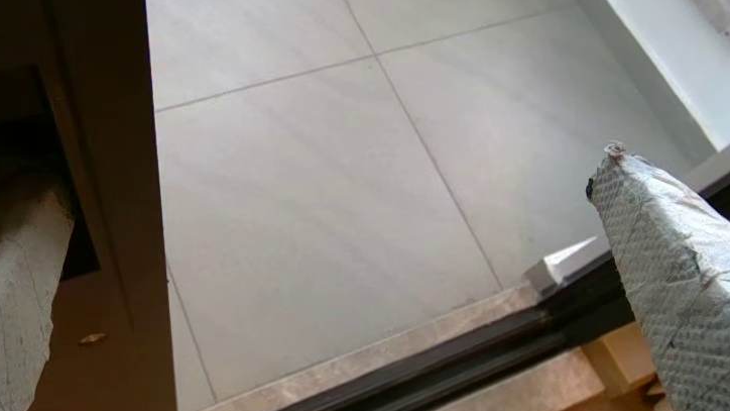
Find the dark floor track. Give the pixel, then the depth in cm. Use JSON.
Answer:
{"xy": [400, 402], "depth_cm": 117.0}

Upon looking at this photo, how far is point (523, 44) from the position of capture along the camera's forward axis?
166.7 cm

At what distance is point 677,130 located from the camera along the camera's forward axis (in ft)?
5.382

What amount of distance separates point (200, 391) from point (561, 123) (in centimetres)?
101.2

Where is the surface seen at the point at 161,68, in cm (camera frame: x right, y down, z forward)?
(-44.2, -29.5, 137.0)

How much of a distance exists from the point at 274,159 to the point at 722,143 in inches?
38.83

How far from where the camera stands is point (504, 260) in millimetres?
1388

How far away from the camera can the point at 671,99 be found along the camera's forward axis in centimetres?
163.2

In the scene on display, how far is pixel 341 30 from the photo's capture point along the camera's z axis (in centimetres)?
154.4

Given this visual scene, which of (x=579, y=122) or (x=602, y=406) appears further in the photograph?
(x=579, y=122)

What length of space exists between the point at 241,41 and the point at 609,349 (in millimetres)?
976

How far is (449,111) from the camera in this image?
4.980 ft

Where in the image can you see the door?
(107, 241)

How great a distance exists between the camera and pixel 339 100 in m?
1.455

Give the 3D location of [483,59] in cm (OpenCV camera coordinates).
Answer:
(27.3, -34.8, 161.5)

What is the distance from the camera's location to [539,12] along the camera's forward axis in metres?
1.730

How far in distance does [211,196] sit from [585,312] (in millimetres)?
731

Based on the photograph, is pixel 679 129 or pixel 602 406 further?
pixel 679 129
